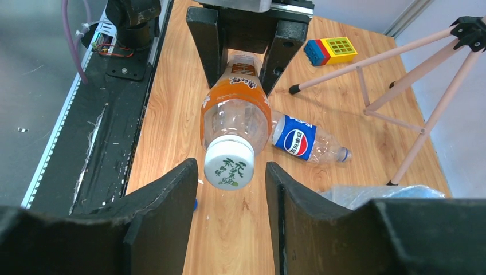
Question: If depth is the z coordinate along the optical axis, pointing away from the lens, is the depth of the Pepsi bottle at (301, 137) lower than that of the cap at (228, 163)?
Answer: no

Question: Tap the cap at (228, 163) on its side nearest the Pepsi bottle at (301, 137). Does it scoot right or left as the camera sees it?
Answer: left

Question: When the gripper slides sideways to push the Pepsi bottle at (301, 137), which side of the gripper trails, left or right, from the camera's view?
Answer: left

